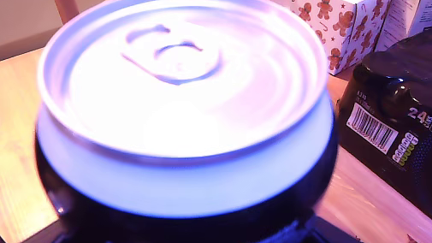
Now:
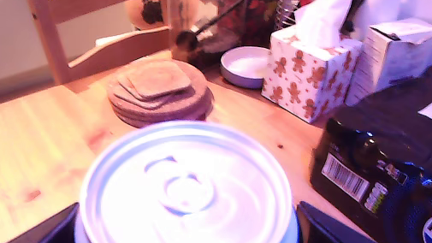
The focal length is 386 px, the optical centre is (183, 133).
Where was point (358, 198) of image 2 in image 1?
[385, 150]
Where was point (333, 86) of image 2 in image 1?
[361, 34]
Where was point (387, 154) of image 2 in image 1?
[421, 100]
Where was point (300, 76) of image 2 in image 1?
[326, 23]
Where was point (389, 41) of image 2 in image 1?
out of view
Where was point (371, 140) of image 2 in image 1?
[403, 87]
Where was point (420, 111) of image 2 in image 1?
out of view
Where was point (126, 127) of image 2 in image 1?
hidden
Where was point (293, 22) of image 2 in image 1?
out of view
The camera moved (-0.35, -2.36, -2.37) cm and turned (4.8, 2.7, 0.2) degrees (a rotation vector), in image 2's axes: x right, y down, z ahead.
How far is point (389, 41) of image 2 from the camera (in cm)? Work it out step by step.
Same point in image 1: out of view, so can't triangulate
Depth by eye: about 58.1 cm
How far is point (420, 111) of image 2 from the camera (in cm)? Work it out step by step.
Same point in image 1: out of view, so can't triangulate
Depth by eye: about 48.9 cm
